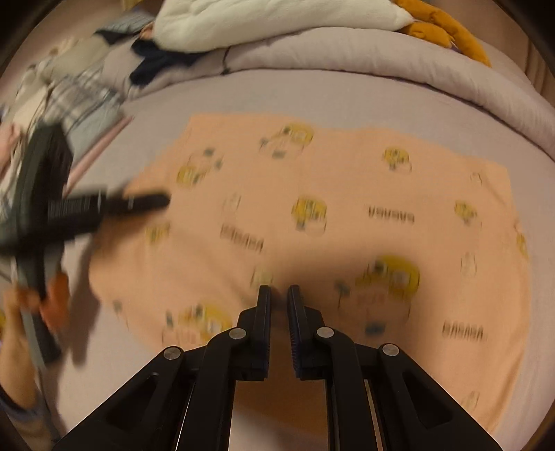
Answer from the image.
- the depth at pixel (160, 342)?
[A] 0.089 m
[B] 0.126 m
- B
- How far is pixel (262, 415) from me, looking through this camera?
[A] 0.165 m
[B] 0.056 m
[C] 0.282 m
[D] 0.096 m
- D
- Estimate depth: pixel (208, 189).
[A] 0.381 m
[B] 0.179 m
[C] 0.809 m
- B
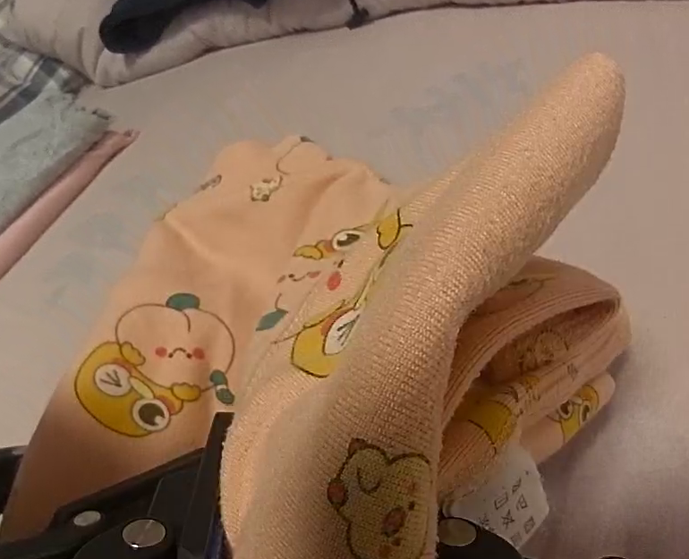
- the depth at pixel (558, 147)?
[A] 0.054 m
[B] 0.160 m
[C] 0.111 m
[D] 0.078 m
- D
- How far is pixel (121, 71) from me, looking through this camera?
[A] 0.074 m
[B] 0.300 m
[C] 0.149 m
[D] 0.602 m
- D
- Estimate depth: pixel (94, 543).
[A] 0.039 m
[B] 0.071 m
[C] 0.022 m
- B
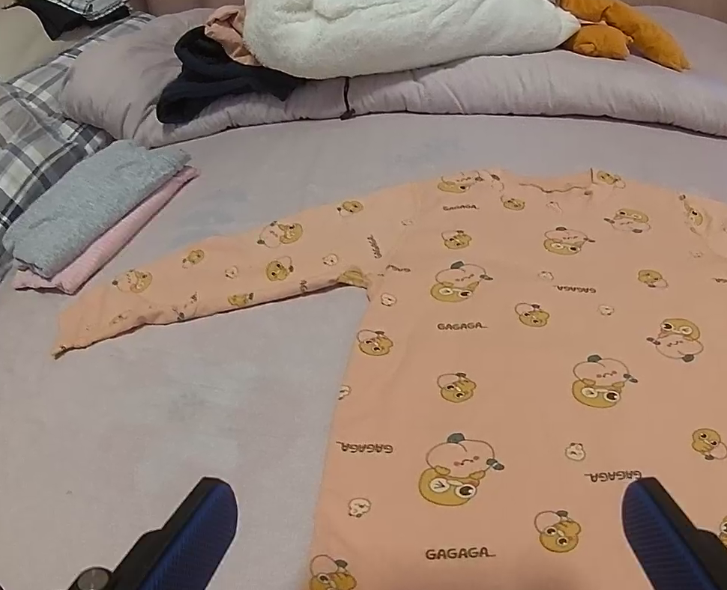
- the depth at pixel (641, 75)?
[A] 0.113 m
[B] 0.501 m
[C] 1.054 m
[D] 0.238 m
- B
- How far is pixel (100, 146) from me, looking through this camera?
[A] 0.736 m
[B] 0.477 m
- A
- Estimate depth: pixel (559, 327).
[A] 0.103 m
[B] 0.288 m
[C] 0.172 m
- B
